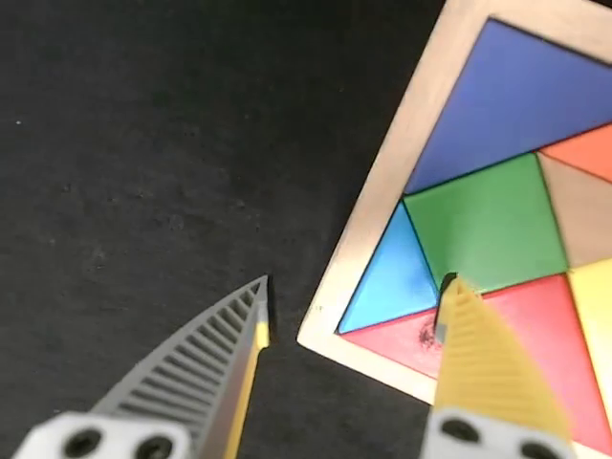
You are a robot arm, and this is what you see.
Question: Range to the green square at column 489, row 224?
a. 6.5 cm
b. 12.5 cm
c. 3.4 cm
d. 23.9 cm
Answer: b

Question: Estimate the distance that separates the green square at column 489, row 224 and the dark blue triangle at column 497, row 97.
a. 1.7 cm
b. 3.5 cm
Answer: b

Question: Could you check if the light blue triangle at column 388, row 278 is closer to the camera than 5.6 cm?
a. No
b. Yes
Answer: a

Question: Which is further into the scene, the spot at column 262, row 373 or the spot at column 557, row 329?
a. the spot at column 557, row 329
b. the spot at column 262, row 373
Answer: b

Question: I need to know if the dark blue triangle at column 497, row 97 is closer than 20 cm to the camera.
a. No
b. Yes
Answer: b

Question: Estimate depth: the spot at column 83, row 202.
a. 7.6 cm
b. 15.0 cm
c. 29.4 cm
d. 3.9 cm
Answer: b

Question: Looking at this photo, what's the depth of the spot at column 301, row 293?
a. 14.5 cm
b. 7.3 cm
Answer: a

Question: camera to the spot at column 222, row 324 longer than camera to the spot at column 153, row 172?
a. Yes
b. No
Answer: b

